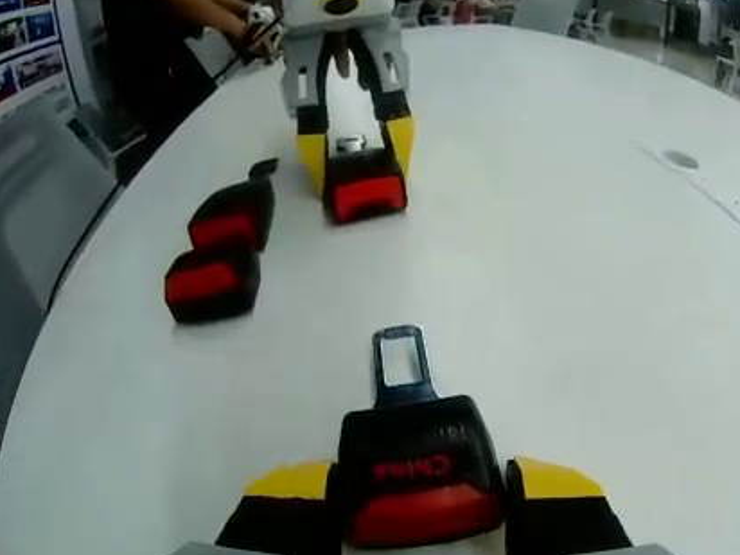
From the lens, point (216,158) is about 0.41 metres away.
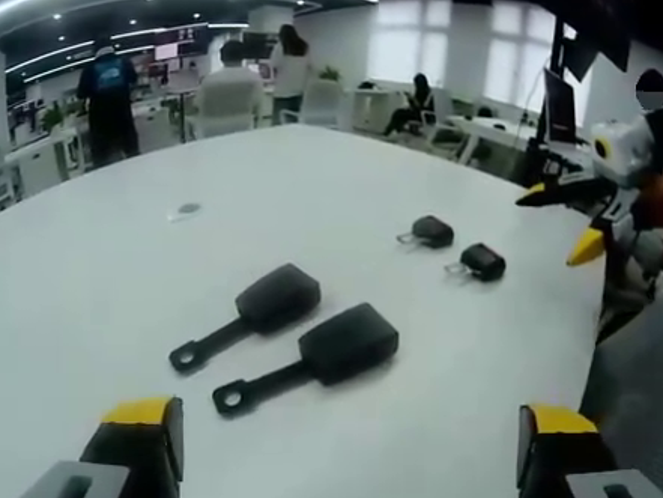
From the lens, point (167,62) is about 3.04 metres away.
